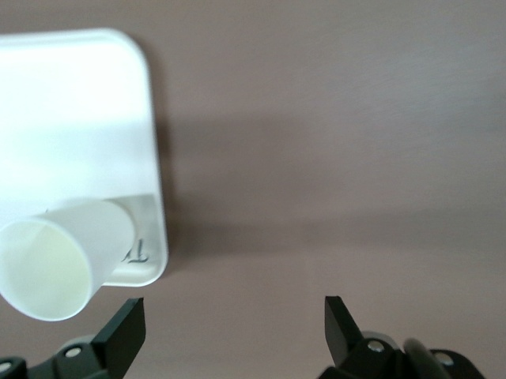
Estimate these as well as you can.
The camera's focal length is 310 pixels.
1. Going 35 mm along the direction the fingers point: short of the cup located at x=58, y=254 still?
Yes.
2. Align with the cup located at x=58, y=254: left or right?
left
